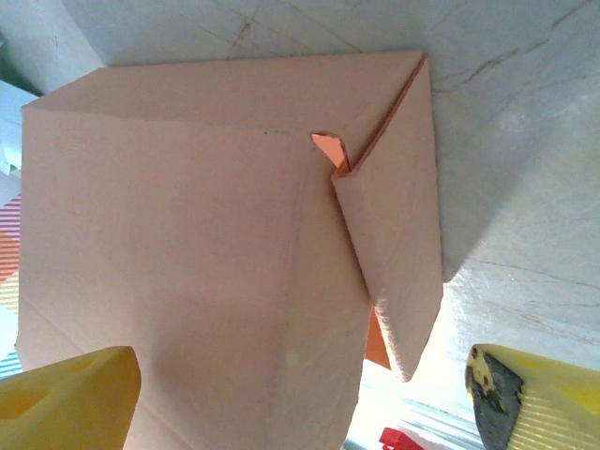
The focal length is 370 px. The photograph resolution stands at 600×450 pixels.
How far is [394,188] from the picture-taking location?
0.082m

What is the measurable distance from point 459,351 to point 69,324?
175 millimetres

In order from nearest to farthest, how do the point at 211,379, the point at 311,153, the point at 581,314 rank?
the point at 311,153, the point at 211,379, the point at 581,314

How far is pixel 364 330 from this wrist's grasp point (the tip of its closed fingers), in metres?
0.019

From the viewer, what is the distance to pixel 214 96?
3.68 inches

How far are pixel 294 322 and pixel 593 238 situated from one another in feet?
0.274

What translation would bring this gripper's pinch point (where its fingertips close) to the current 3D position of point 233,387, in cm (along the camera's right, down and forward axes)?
(-1.5, 0.0, -1.3)

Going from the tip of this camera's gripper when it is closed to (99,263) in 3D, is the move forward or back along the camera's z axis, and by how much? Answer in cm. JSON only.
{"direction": "forward", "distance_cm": 2.0}

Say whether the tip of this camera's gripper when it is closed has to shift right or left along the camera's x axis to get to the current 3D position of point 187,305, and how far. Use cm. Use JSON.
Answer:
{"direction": "left", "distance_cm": 2.7}

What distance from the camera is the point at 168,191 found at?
0.088 metres

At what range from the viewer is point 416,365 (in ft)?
0.431

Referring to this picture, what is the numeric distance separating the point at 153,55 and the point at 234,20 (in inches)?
2.03

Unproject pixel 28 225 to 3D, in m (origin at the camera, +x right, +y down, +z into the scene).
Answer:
(-0.109, 0.000, 0.149)

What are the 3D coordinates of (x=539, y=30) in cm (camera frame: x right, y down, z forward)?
(4.6, -3.7, 6.9)

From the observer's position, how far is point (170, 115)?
9.0 cm

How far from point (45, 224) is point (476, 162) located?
0.149m

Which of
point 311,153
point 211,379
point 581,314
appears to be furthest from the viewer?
point 581,314

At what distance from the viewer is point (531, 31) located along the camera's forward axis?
70 mm

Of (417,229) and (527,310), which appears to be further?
(527,310)

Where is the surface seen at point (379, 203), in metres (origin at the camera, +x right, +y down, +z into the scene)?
(0.017, -0.005, 0.076)

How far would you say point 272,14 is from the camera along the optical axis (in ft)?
0.324

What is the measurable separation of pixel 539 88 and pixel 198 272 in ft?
0.274

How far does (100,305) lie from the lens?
11.5 centimetres

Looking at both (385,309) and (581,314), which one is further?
(581,314)

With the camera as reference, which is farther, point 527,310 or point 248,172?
point 527,310

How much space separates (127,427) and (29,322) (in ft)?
0.326

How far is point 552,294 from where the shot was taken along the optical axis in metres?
0.120
